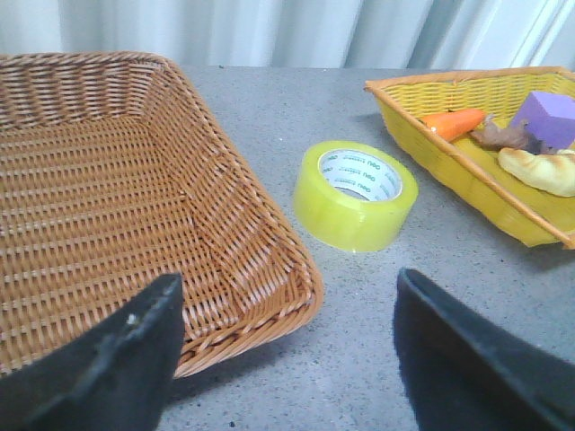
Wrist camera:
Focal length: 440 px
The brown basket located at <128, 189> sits 0.289 meters from the gripper's fingertips.
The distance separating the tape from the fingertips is 0.355 meters.
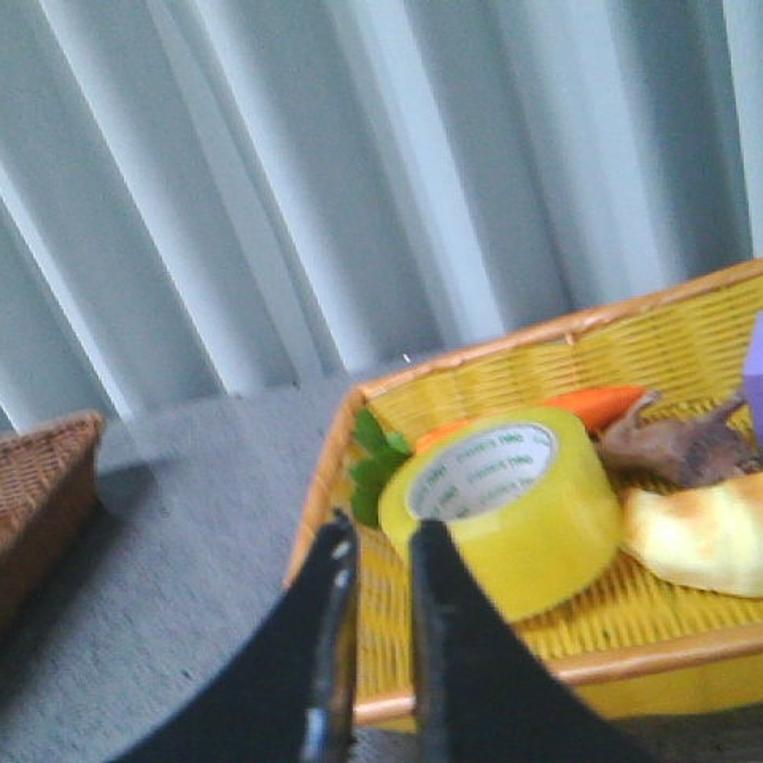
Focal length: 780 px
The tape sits 0.253 meters from the gripper's fingertips.
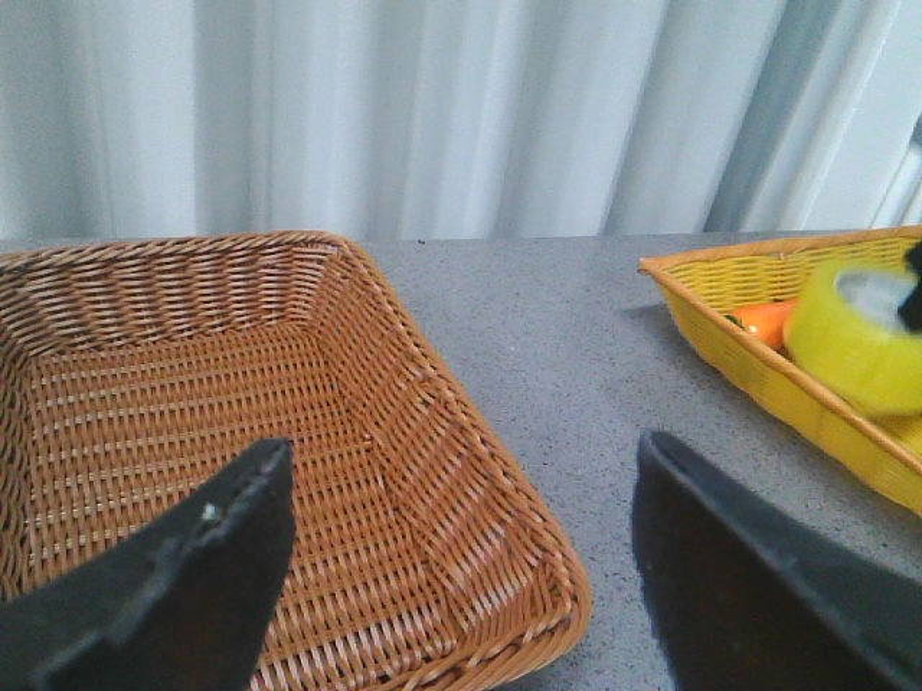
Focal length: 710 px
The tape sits 0.418 meters from the gripper's fingertips.
